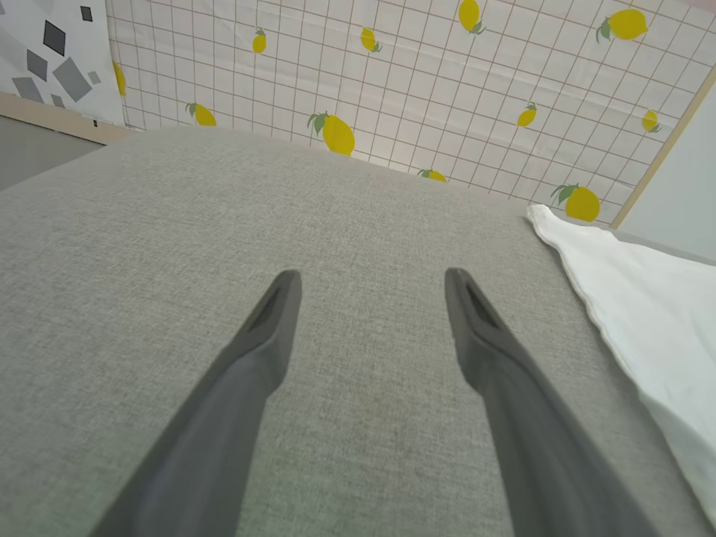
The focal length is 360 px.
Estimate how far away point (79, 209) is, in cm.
21.7
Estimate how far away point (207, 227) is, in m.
0.219
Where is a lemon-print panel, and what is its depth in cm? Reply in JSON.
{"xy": [405, 60], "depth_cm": 73.7}
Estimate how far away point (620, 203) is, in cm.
80.7
